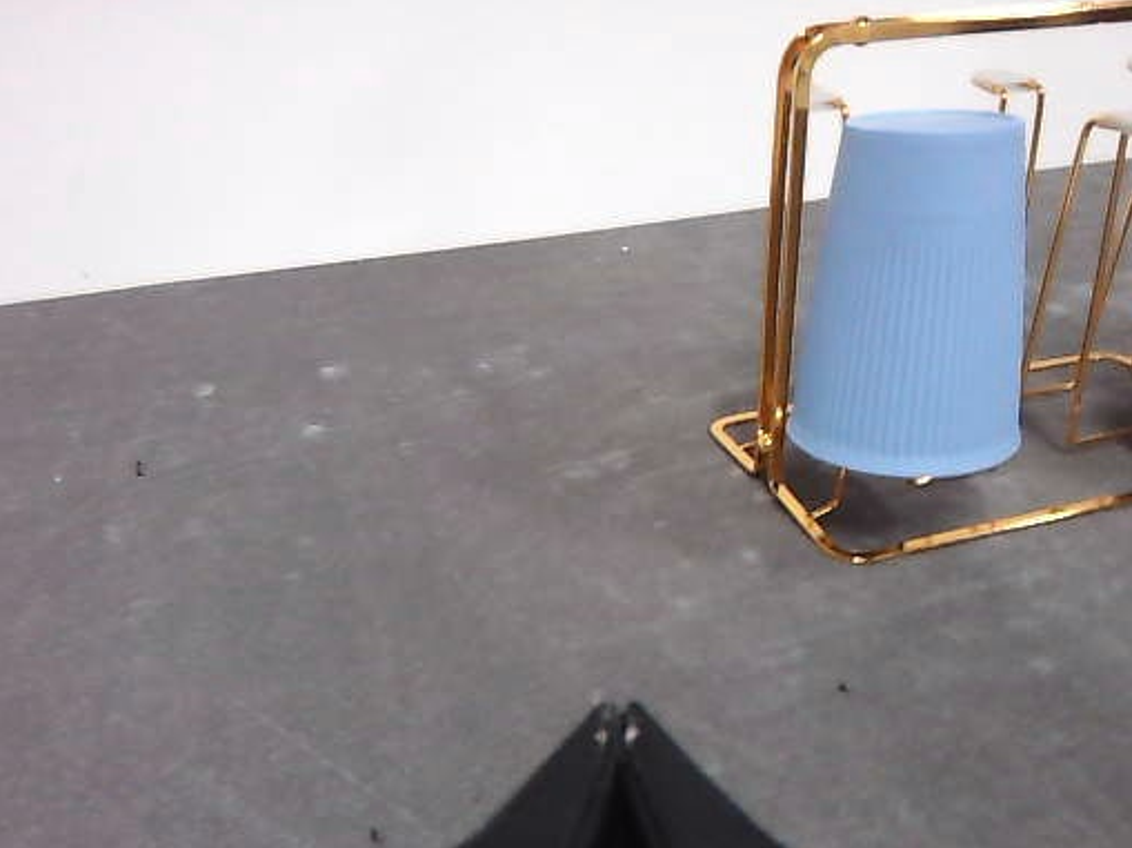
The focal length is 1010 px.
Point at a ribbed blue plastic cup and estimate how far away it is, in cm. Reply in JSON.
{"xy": [908, 352], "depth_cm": 32.4}
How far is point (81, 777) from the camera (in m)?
0.290
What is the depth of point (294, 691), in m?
0.319
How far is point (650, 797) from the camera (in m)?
0.102
